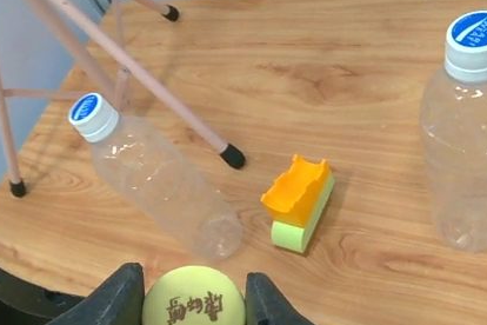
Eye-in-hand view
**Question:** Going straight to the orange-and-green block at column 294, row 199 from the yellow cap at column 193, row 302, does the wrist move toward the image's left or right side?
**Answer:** right

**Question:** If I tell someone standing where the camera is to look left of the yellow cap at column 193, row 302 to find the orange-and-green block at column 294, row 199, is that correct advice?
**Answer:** no

